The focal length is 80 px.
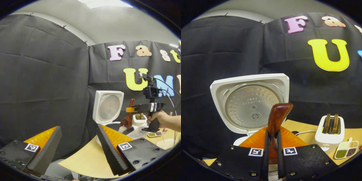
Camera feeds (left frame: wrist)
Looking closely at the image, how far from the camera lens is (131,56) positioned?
0.993 meters

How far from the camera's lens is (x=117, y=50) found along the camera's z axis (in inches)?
43.96

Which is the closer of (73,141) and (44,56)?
(44,56)

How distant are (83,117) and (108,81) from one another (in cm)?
71.2

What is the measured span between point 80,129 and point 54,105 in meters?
0.655

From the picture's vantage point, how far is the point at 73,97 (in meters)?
0.990

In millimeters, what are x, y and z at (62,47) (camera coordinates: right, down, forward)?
(-326, -610, 818)

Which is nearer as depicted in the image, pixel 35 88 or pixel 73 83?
pixel 35 88

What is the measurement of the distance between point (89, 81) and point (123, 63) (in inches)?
24.40

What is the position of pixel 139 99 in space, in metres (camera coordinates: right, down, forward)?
(0.641, 0.116, 0.887)

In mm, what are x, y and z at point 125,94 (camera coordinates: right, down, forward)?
(460, 52, 984)

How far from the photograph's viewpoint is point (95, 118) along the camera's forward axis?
0.523 metres

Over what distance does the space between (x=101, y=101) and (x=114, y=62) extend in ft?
2.859

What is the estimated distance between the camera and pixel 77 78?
42.14 inches

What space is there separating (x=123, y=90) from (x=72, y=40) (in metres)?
1.109

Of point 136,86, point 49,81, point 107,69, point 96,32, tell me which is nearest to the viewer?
point 49,81

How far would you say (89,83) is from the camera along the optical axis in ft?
4.078

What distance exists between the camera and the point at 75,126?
99.4 cm

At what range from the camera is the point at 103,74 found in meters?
1.170

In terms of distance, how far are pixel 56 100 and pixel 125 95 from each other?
0.842m

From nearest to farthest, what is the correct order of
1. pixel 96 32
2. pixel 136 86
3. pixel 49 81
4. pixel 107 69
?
pixel 49 81 < pixel 136 86 < pixel 107 69 < pixel 96 32

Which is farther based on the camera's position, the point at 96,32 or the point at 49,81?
the point at 96,32

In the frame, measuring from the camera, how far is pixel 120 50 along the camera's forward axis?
3.575ft
